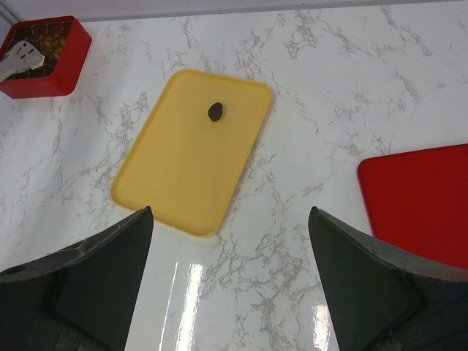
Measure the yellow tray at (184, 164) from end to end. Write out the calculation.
Real span: about 30.6 cm
Edge pixels: (159, 220), (219, 75)
Span in pixels = sqrt((219 - 159)^2 + (220 - 75)^2) = 157 px
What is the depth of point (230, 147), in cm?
50.9
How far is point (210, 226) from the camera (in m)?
0.462
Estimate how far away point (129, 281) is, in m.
0.116
